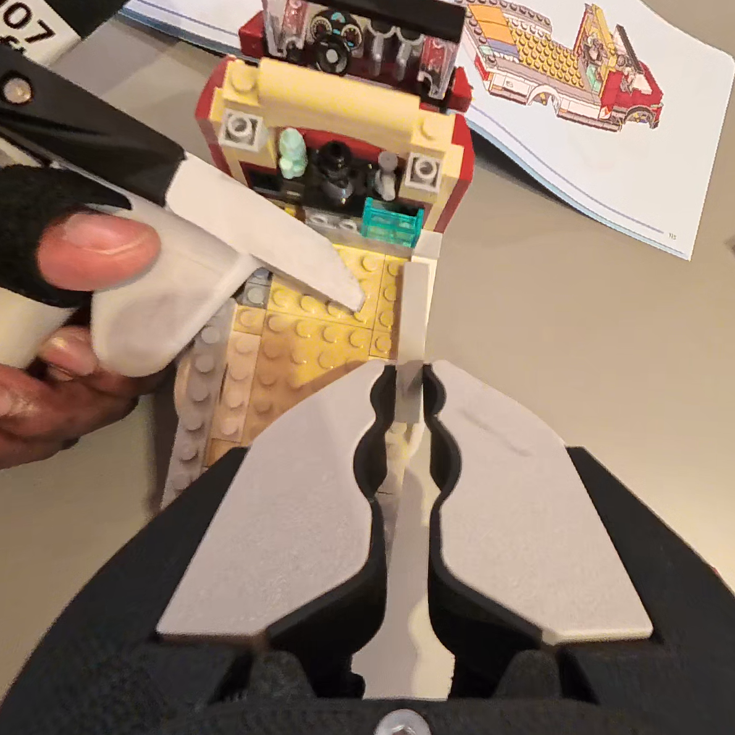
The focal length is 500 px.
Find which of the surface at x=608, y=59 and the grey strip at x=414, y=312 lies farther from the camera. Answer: The surface at x=608, y=59 sits farther back.
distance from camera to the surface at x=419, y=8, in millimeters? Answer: Depth: 125 mm.
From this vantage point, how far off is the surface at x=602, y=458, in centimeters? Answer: I'd estimate 22.8 cm.
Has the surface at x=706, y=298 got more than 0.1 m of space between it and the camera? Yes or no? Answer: yes
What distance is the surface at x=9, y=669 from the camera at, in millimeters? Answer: It's 194 mm away.
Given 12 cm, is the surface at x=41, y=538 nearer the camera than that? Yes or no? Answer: no
